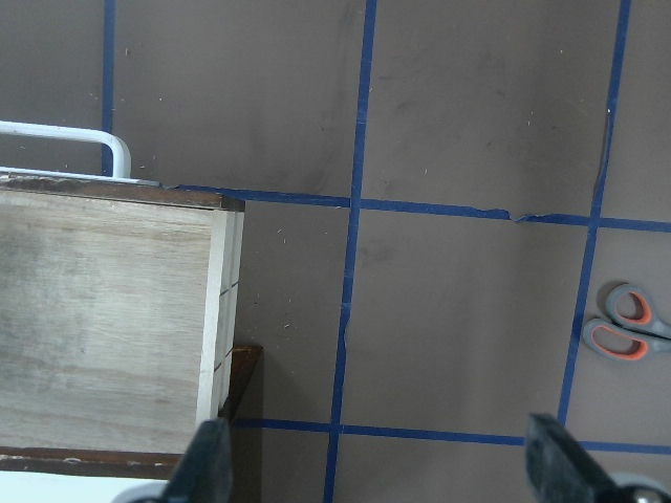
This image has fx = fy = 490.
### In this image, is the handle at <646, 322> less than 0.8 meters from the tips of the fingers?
yep

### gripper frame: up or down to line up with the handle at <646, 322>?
down

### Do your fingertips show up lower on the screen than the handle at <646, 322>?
yep

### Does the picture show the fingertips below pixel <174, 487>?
nope

